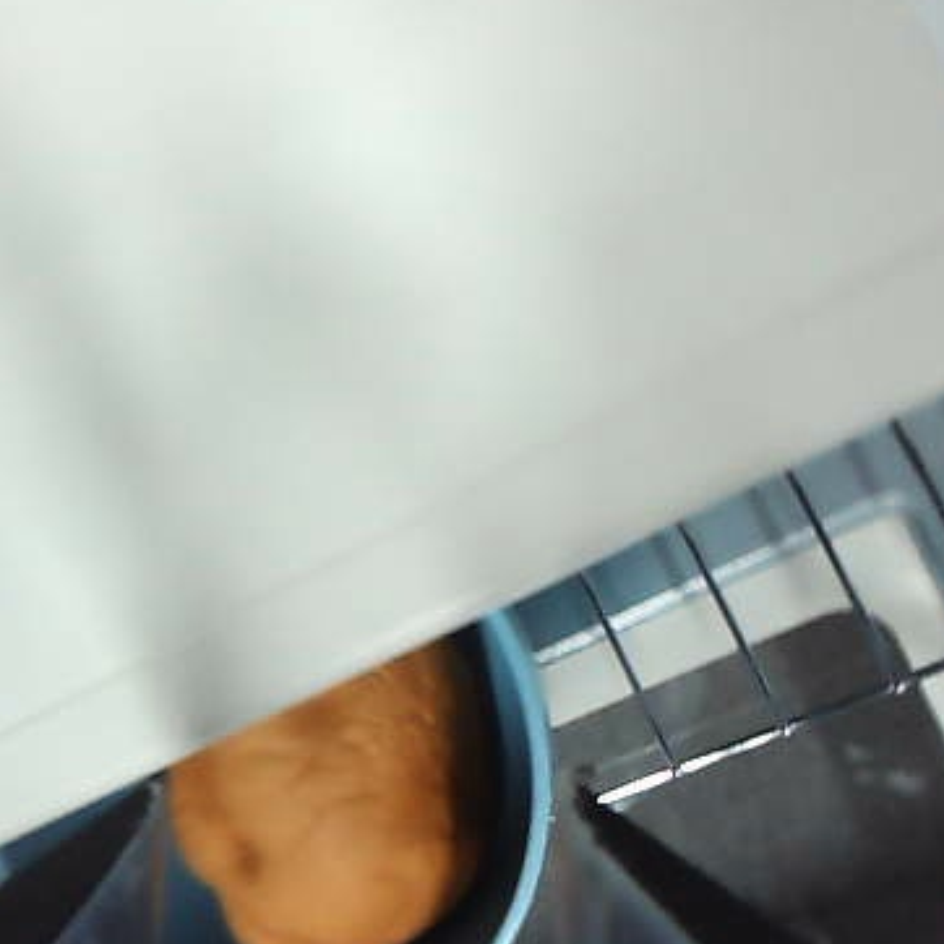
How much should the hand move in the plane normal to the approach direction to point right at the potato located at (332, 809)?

Move 0.7 cm to the left and 4.4 cm down.

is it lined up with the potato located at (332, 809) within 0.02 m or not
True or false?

false

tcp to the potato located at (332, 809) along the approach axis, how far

The potato located at (332, 809): 7.0 cm.

